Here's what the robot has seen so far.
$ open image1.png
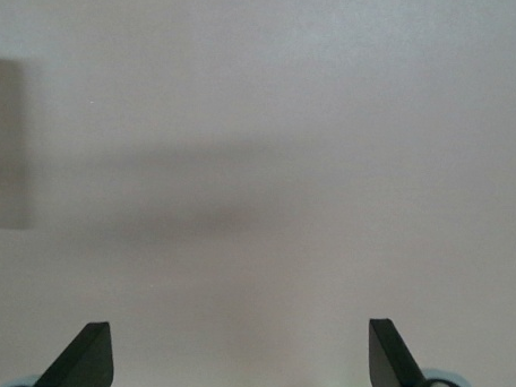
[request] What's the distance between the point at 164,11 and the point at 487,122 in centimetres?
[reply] Approximately 46.6 cm.
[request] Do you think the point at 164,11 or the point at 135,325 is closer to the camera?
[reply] The point at 164,11 is nearer the lens.
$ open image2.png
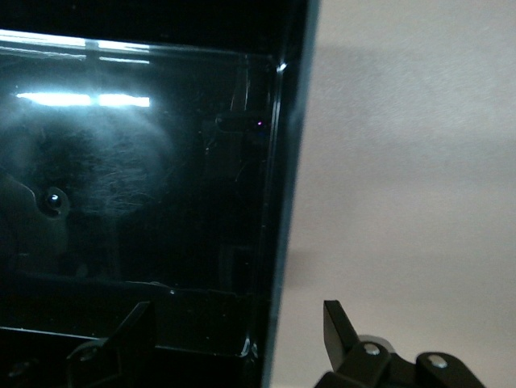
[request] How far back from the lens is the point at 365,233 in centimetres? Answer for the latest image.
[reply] Depth: 21.4 cm.
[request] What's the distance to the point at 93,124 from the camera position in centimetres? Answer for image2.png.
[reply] Its depth is about 19.6 cm.
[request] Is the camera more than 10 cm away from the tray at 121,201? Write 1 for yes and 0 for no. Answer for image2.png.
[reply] 1
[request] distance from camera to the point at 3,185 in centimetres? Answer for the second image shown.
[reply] Close to 20.9 cm.
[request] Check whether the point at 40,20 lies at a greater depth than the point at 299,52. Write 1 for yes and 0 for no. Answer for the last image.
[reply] 1
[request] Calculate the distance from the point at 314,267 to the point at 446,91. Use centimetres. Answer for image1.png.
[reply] My estimate is 31.4 cm.
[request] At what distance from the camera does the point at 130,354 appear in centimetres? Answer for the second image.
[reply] It's about 12.1 cm away.
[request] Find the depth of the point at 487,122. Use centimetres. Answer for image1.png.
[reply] That's 58.7 cm.
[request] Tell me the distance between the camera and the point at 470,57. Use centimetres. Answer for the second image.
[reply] The point at 470,57 sits about 18.7 cm away.
